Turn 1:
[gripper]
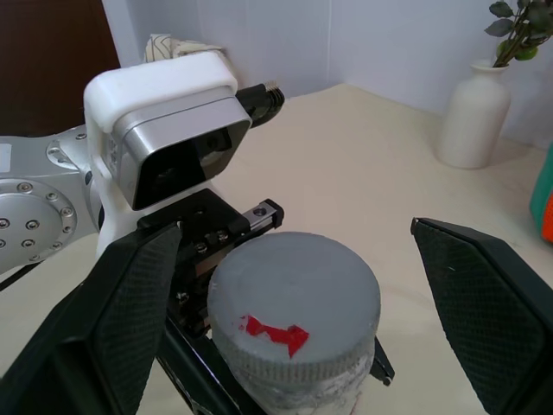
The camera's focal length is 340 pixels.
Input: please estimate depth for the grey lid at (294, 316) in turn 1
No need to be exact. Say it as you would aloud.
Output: Nine centimetres.
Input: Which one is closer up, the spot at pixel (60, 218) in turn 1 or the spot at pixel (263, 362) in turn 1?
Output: The spot at pixel (263, 362) in turn 1.
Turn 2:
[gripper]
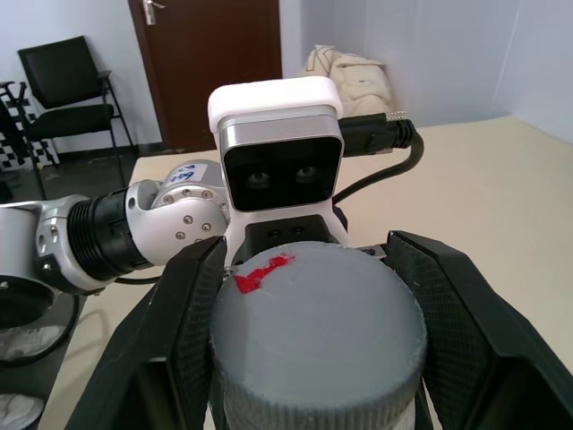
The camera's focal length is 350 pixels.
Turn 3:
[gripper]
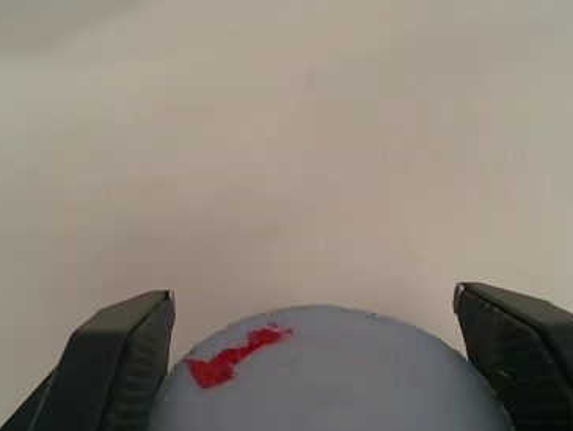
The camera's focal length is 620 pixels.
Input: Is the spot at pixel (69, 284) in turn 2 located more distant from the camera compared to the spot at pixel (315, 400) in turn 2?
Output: Yes.
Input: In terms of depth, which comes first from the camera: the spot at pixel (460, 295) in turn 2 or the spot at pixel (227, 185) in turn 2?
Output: The spot at pixel (460, 295) in turn 2.
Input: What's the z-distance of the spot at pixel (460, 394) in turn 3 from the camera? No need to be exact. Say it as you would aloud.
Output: Eight centimetres.
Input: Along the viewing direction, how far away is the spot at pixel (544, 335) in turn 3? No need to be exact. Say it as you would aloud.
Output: Seven centimetres.
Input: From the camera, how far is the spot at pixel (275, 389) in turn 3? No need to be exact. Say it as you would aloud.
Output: Eight centimetres.
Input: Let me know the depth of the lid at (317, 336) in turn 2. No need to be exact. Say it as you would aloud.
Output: Seven centimetres.
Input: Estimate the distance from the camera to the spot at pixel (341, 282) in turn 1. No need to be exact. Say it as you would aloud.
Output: Ten centimetres.
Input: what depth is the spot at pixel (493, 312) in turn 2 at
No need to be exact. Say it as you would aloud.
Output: Six centimetres.
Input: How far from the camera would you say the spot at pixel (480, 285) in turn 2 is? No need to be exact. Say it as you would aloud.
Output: Seven centimetres.
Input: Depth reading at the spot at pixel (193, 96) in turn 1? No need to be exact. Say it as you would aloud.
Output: Ten centimetres.
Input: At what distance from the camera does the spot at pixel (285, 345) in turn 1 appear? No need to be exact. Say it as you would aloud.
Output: Eight centimetres.
